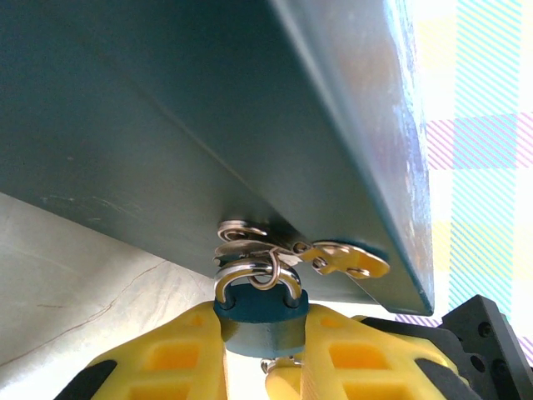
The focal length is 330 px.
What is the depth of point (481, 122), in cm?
53.5
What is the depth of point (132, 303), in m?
0.11
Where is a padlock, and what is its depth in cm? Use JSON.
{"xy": [261, 321], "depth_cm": 8.0}
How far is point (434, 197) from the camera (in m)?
0.57
